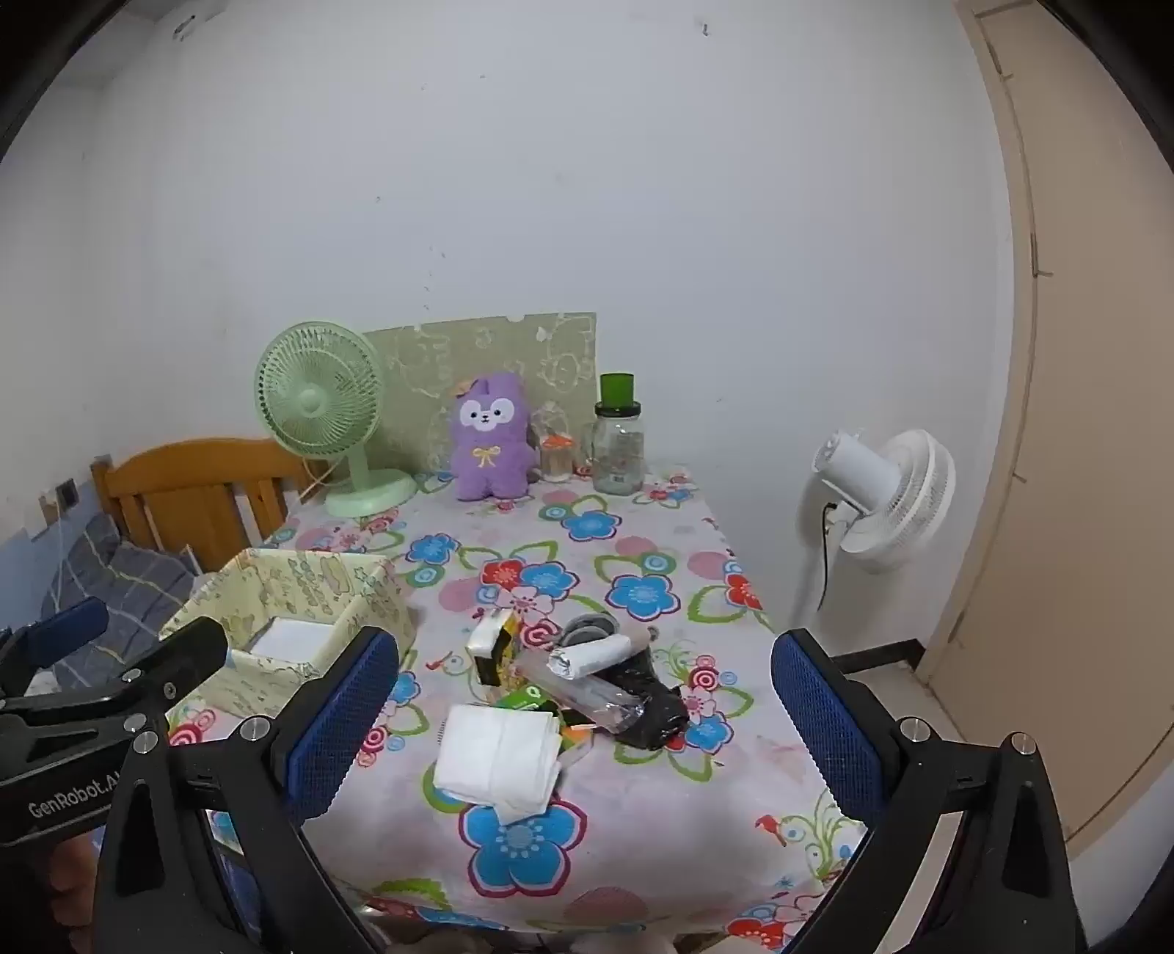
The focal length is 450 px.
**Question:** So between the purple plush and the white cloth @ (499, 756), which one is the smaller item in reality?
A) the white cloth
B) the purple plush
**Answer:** A

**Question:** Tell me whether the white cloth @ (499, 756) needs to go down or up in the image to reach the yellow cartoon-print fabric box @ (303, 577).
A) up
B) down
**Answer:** A

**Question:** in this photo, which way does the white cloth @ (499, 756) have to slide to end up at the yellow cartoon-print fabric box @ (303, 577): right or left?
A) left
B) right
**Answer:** A

